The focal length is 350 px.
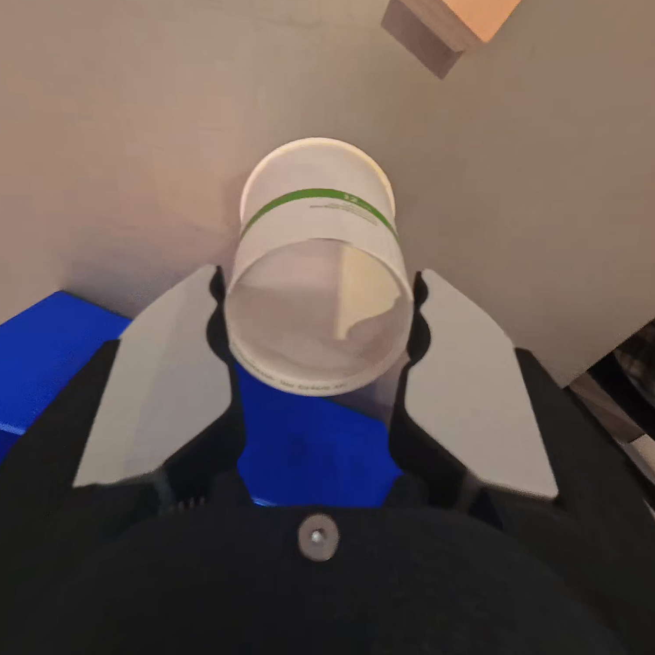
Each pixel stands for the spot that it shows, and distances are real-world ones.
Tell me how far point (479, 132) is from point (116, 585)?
216mm

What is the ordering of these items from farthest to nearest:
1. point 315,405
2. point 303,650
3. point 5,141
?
point 315,405 → point 5,141 → point 303,650

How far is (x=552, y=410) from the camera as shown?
7.6cm

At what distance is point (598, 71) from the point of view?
162 mm

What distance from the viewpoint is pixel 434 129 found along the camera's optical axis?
0.176 m

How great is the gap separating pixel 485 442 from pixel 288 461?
0.550 feet

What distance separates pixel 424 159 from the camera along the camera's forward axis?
18.5 centimetres

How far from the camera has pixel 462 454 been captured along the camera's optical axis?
6.7 centimetres

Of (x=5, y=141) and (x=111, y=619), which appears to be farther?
(x=5, y=141)

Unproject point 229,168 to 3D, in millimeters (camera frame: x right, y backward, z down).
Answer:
(-54, -185, -88)

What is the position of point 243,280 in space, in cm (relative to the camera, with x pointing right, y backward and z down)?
(-2.5, -10.2, -1.4)

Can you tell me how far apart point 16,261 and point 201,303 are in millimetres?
197

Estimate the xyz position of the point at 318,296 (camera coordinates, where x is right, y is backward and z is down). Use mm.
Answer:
(-3, -106, -10)

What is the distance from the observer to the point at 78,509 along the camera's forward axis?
0.058 metres

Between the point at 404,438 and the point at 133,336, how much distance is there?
0.069 m

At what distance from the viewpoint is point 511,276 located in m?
0.229

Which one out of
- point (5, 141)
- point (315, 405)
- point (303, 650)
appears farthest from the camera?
point (315, 405)

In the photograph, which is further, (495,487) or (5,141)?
(5,141)

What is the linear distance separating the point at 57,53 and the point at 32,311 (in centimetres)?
13.7

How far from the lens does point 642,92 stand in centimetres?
16.8

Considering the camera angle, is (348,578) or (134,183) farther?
(134,183)

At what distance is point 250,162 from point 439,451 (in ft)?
0.569

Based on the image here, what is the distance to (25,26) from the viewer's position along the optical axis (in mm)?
146
